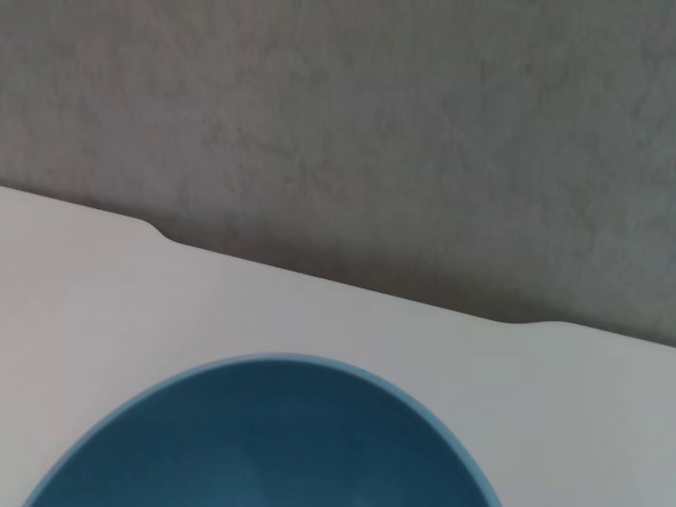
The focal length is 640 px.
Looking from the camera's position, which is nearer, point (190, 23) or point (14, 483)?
point (14, 483)

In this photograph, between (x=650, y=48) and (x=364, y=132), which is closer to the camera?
(x=650, y=48)

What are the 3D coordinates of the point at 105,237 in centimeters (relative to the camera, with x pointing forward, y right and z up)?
(60.6, -22.6, 1.7)

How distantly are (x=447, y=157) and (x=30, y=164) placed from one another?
433 millimetres

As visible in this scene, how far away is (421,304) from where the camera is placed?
549 mm

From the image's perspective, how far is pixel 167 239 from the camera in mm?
608

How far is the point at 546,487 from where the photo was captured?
391 millimetres

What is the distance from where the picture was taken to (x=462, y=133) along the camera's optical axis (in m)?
0.50

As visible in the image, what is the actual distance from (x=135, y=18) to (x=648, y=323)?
0.50 metres

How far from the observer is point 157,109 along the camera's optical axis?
1.902 feet

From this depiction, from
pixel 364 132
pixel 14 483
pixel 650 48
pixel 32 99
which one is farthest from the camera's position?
pixel 32 99

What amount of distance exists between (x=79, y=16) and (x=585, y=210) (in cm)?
45.4

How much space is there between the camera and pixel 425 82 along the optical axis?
49.2cm

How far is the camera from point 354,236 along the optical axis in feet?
1.91

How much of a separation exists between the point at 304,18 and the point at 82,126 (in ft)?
0.85

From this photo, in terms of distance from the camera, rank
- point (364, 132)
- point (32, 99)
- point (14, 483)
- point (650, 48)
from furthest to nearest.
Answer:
point (32, 99)
point (364, 132)
point (650, 48)
point (14, 483)

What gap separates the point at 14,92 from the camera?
2.042 feet

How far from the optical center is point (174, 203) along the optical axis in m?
0.63

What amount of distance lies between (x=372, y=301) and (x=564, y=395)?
16.9 centimetres

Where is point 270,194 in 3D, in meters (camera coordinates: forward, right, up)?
(0.588, -0.068, 0.055)

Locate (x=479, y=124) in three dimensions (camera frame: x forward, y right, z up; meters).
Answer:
(0.495, 0.103, 0.101)

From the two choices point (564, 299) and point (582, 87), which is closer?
point (582, 87)

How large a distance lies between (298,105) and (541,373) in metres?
0.29
